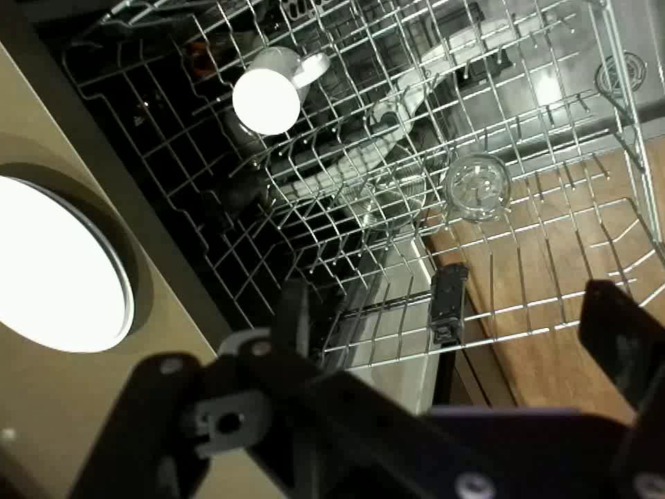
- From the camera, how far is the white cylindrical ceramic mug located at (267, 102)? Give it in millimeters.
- Somewhere near 612 mm.
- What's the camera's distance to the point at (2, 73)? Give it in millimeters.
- It's roughly 473 mm from the lens.
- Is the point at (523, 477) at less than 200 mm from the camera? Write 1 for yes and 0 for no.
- 1
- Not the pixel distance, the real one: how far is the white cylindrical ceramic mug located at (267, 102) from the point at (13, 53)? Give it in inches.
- About 10.0 in, straight-line.
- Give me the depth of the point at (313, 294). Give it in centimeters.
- About 86.8 cm.
